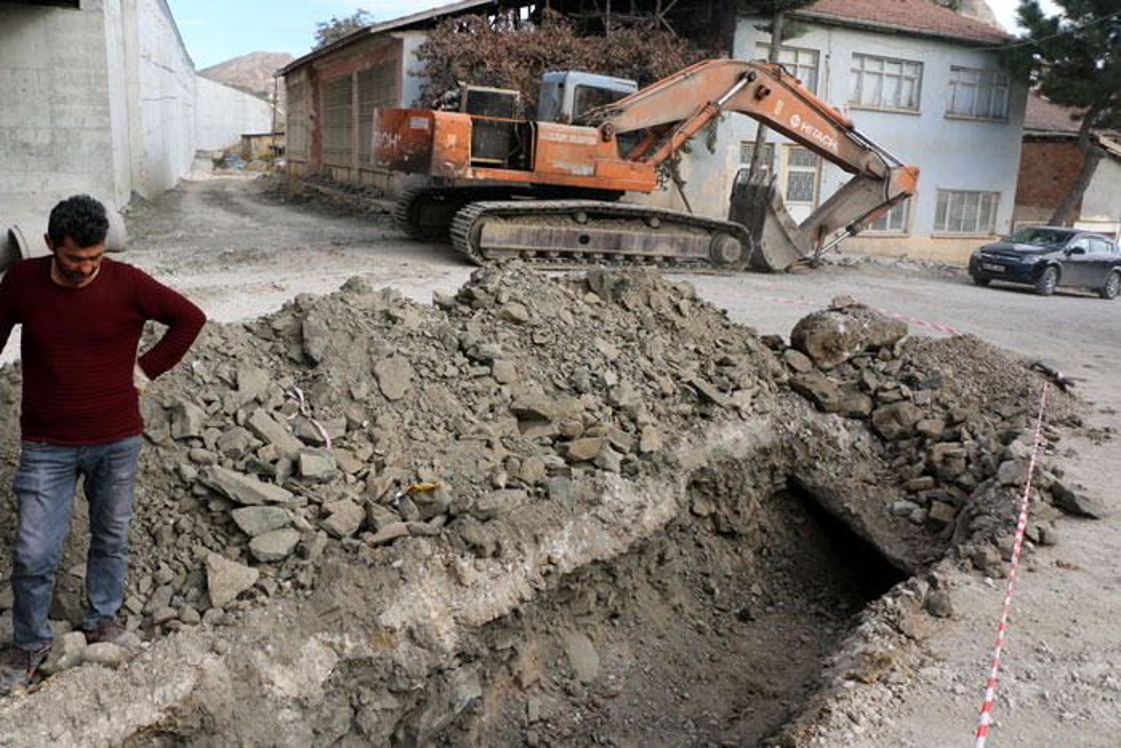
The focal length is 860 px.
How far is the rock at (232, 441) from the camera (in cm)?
465.6
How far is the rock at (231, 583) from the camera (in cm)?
398.6
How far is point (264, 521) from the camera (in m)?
4.28
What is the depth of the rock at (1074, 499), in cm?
552.7
